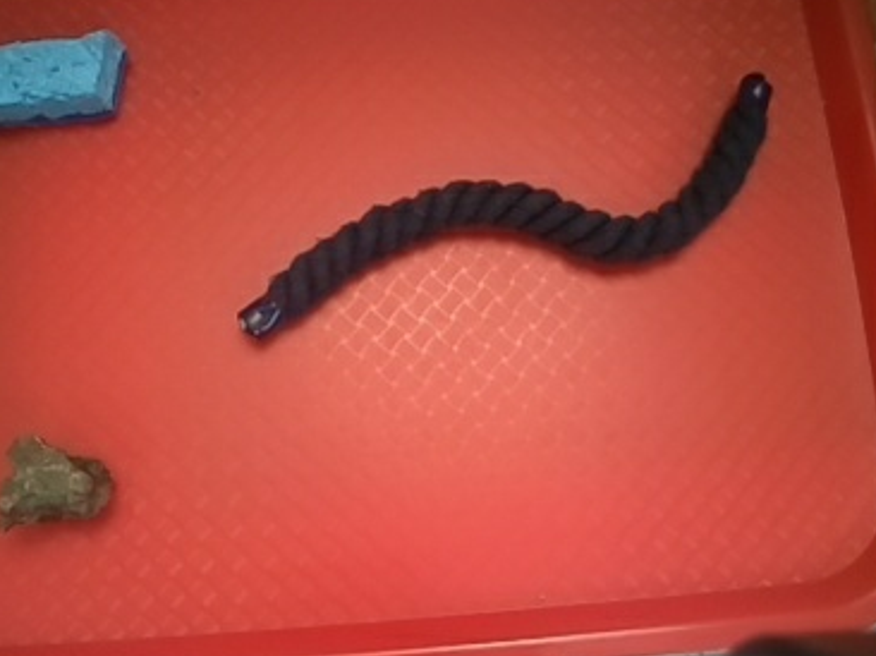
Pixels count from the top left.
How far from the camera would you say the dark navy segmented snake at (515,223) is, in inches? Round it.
roughly 11 in
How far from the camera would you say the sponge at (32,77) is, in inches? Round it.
roughly 11 in
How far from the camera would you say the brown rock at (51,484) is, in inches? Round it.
roughly 10 in
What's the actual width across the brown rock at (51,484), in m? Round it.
roughly 0.04 m
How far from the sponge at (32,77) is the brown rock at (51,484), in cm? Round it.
roughly 15 cm
